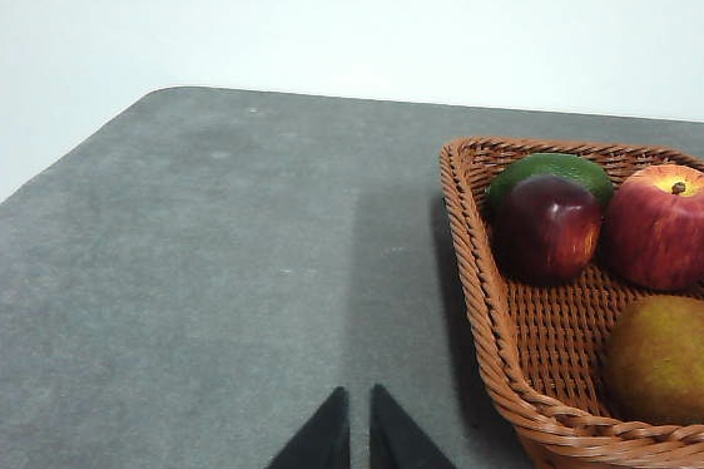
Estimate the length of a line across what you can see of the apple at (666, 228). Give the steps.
Actual size ≈ 7.8 cm
Opposite edges: (639, 283), (696, 169)
Size in pixels = sqrt((696 - 639)^2 + (283 - 169)^2) = 127 px
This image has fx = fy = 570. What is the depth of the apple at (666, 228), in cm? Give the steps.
Depth = focal length * actual size / size in pixels = 570 * 7.8 / 127 = 35.0 cm
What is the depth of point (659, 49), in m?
0.665
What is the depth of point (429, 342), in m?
0.319
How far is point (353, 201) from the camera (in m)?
0.467
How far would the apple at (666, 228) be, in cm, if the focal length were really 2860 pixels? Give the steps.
Depth = focal length * actual size / size in pixels = 2860 * 7.8 / 127 = 175.7 cm
